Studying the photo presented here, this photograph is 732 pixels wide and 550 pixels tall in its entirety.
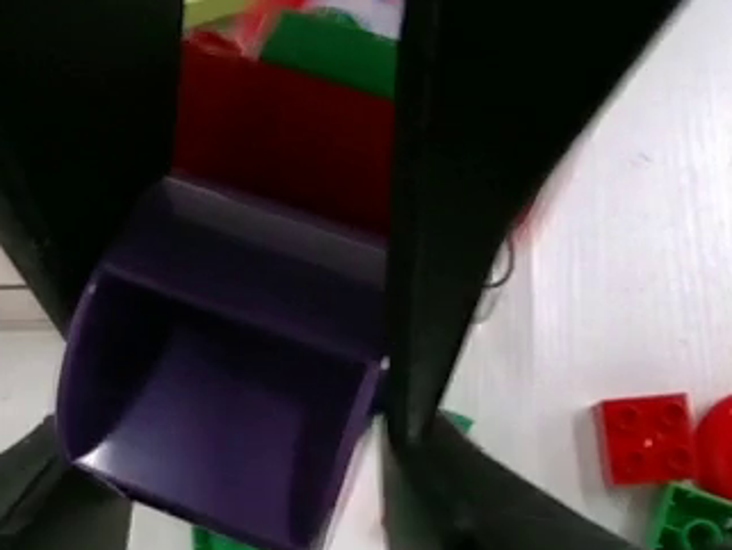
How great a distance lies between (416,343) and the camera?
0.085 m

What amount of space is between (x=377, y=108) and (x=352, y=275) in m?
0.033

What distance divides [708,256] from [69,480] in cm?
31.8

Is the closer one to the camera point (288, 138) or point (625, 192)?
point (288, 138)

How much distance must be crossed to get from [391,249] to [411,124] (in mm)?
16

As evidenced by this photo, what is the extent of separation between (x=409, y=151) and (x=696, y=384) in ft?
1.057

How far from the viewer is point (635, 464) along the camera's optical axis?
33.5 cm

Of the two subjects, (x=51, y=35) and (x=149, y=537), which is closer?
(x=51, y=35)

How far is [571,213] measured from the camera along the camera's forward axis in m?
0.379

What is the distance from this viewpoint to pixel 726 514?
32.8 cm

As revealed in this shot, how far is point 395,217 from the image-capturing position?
7.4 cm

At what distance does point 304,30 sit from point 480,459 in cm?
6.3

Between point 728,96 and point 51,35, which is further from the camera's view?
point 728,96

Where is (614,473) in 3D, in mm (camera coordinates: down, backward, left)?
(73, -336, -91)

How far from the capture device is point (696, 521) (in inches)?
12.79

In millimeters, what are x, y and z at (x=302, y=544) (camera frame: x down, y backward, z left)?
(30, -98, 7)

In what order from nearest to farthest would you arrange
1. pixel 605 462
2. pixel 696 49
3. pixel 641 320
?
pixel 605 462, pixel 641 320, pixel 696 49

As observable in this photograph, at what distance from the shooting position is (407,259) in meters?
0.076

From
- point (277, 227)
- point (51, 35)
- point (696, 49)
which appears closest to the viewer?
point (51, 35)

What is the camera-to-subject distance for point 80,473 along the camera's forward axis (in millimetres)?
110

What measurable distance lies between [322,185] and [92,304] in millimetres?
36

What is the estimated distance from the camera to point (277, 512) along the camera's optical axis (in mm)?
98

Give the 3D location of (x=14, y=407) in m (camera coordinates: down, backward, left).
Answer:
(0.056, -0.368, 0.150)
